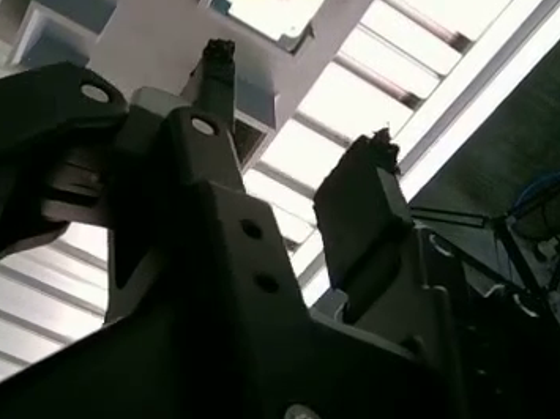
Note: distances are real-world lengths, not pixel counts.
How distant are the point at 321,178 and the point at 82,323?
0.200m

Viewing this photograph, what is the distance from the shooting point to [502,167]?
1399 millimetres

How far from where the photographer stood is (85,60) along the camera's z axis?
1.033 ft

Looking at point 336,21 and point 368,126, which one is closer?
point 336,21

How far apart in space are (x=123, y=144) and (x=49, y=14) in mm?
189

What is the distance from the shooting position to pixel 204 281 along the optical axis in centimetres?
8.0

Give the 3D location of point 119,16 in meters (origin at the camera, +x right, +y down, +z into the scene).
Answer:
(-0.081, -0.097, 0.304)

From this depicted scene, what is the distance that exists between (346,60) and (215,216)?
0.261m

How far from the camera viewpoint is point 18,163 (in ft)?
0.301

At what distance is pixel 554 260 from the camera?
1.454 meters

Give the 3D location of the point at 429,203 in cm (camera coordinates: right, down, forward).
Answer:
(33.8, -1.4, 144.8)

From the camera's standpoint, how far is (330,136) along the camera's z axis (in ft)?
1.181

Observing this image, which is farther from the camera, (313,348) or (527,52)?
(527,52)

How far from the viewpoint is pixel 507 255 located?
1323 mm

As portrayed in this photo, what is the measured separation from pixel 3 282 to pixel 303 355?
1.283 ft

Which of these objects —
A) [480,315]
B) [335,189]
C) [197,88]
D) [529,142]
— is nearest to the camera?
[480,315]

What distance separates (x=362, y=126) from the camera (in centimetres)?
35.5

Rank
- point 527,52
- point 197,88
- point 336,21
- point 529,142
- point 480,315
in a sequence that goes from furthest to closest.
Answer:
point 529,142 → point 527,52 → point 336,21 → point 197,88 → point 480,315

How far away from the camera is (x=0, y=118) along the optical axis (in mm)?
90

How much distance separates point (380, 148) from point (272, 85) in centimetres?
18.2

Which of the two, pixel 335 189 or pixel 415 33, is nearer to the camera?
pixel 335 189

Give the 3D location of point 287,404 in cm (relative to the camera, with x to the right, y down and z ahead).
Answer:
(0.1, 2.0, 6.6)
